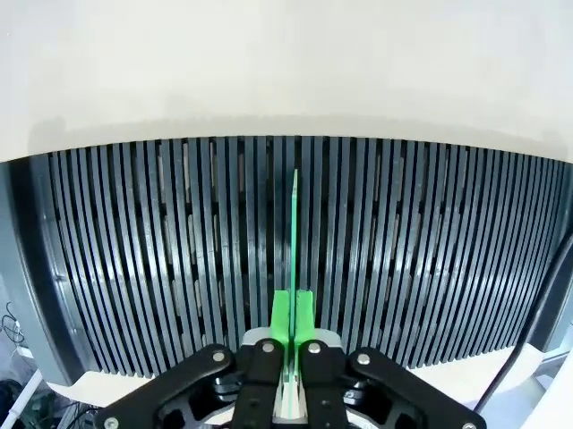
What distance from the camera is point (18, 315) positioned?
168mm

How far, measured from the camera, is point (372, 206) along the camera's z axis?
18.8cm

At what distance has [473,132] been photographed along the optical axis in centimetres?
19.9

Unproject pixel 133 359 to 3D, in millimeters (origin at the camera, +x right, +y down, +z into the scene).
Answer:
(-118, 106, 213)

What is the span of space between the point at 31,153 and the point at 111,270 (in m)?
0.111

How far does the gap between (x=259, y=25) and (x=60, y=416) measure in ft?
7.213

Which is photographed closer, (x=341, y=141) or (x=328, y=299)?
(x=341, y=141)

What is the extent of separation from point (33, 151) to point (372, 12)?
256mm

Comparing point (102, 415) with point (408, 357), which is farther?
point (408, 357)

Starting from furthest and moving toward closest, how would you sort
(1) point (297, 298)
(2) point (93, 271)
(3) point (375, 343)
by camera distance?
(3) point (375, 343) → (2) point (93, 271) → (1) point (297, 298)

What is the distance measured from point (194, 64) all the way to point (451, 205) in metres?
0.189

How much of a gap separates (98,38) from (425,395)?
0.837ft

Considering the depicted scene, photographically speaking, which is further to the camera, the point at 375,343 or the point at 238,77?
the point at 375,343

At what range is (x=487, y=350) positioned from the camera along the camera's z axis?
0.789ft

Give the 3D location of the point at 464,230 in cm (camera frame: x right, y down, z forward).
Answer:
(12.3, 0.5, 19.9)

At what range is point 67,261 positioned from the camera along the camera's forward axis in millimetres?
187

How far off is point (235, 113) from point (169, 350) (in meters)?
0.172

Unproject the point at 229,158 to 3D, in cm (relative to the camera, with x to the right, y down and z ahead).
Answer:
(-3.2, -3.6, 17.5)

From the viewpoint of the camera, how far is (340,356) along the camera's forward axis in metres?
0.103

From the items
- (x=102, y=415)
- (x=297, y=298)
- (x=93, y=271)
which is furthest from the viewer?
(x=93, y=271)

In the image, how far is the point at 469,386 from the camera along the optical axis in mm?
278

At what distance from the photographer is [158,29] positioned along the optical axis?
0.542 feet

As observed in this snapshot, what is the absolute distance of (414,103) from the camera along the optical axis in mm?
191
